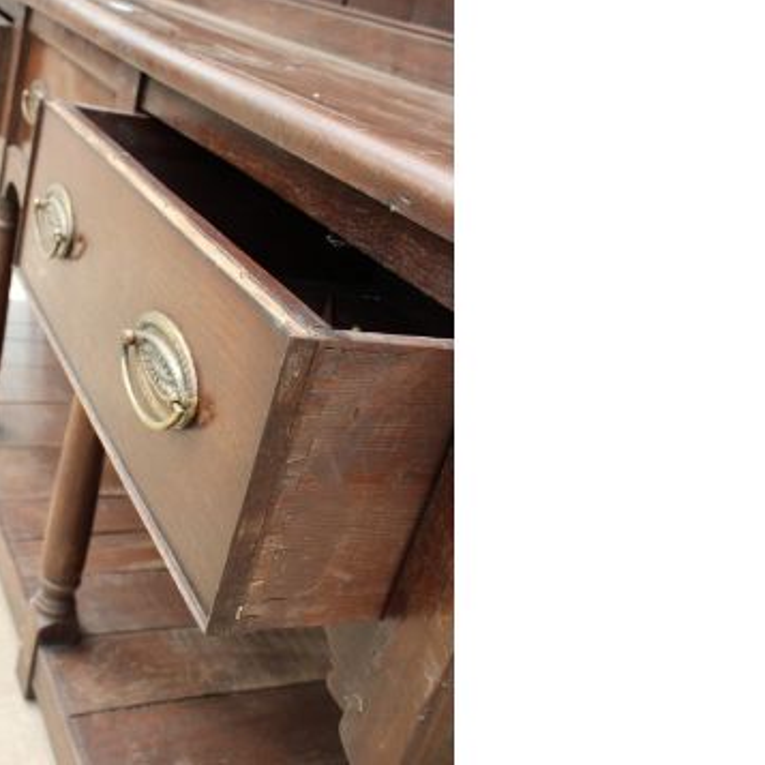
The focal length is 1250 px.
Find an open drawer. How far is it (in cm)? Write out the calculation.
Pixel: (238, 369)
Endpoints: (58, 103), (384, 601)
Apparent size = sqrt((384 - 58)^2 + (601 - 103)^2) = 595 px
Actual size ≈ 40.8 cm
Depth = focal length * actual size / apparent size = 1250 * 40.8 / 595 = 85.7 cm
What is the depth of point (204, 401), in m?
0.850
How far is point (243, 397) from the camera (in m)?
0.801
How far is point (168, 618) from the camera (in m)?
1.533
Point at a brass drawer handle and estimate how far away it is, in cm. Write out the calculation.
Pixel: (159, 373)
Endpoints: (144, 313), (172, 429)
Apparent size = sqrt((172 - 144)^2 + (429 - 313)^2) = 119 px
Actual size ≈ 8.5 cm
Depth = focal length * actual size / apparent size = 1250 * 8.5 / 119 = 89.3 cm
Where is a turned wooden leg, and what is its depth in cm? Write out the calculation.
Pixel: (63, 545)
Endpoints: (31, 697), (80, 401)
Apparent size = sqrt((80 - 31)^2 + (697 - 401)^2) = 300 px
Actual size ≈ 33.0 cm
Depth = focal length * actual size / apparent size = 1250 * 33.0 / 300 = 137.5 cm
